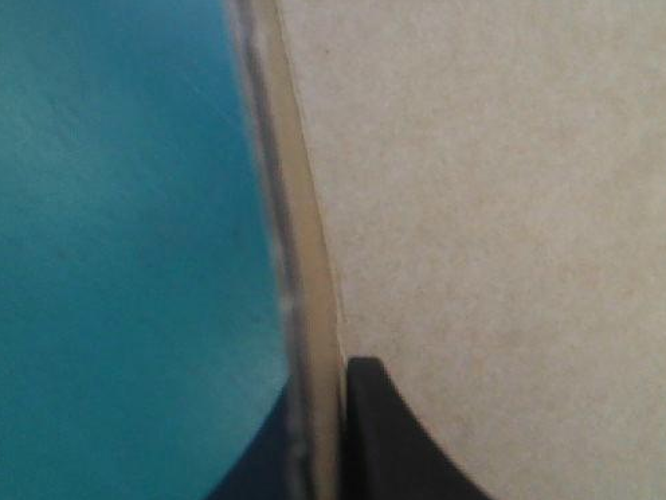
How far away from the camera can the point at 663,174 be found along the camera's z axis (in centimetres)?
22.7

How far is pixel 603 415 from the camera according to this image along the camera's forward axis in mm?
245

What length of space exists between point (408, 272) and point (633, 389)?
89 mm

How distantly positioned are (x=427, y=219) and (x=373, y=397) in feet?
0.504

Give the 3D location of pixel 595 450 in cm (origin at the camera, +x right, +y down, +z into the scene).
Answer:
(9.6, 7.4, 24.7)

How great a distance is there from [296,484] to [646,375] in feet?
0.649

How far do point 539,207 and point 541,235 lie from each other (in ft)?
0.034

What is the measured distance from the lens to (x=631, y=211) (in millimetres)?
231

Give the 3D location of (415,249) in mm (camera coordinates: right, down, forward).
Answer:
(31, 0, 251)

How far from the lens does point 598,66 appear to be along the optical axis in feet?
0.740

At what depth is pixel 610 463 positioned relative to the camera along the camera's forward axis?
24.7 cm

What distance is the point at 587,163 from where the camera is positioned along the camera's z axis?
0.759ft

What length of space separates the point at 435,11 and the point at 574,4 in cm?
4.6

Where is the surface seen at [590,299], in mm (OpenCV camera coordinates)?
(92, 17, 239)

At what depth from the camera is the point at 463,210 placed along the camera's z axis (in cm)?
24.5

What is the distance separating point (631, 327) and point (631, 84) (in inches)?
3.33

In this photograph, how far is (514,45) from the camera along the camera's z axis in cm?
23.1

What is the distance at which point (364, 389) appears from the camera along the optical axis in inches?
4.06
